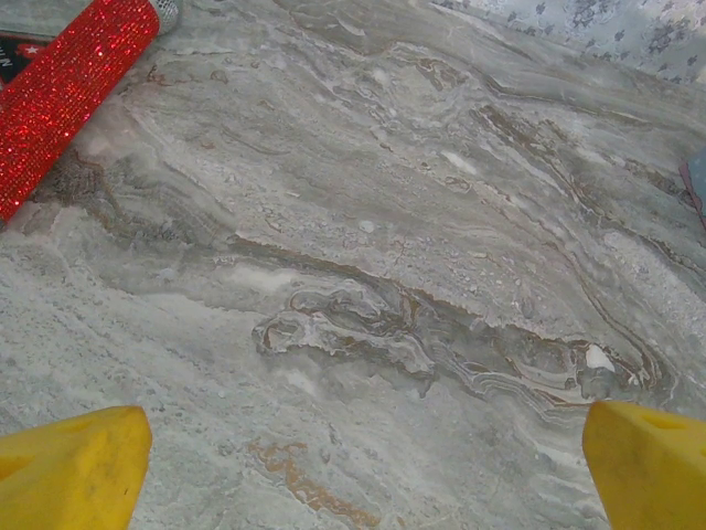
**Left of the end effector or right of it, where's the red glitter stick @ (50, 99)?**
I'm going with left.

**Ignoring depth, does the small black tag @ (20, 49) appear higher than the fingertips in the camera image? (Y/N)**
Y.

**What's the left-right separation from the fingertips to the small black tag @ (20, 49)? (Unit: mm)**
Probably 225 mm to the left.

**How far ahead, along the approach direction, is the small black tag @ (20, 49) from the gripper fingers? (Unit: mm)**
243 mm ahead.

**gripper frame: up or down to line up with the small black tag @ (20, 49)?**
Shift up.

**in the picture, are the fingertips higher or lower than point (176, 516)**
The fingertips are higher in the picture.

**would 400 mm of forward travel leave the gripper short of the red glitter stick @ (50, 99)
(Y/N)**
N

